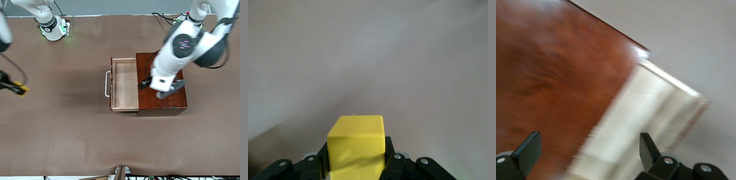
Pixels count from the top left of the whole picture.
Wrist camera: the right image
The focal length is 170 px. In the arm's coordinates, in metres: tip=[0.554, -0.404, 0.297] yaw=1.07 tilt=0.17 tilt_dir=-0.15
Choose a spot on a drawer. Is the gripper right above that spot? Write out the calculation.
Drawer: pixel (651, 101)
Where the gripper would land: (590, 103)
Error right in the image ≈ 0.176 m
Error up in the image ≈ -0.093 m
Image right, in the arm's axes = (cos(yaw), sin(yaw)) = (cos(1.07), sin(1.07)) = (0.480, 0.877)
Image up, in the arm's axes = (-sin(yaw), cos(yaw)) = (-0.877, 0.480)
Move = error right * image right + error up * image up = 0.176 * (0.480, 0.877) + (-0.093) * (-0.877, 0.480) = (0.166, 0.110) m
Goal = tip + move = (0.554, -0.404) + (0.166, 0.110) = (0.720, -0.294) m
Distance to move = sqrt(0.166^2 + 0.110^2) = 0.199 m
Lined up (within 0.02 m)? 0.199 >= 0.02, so no
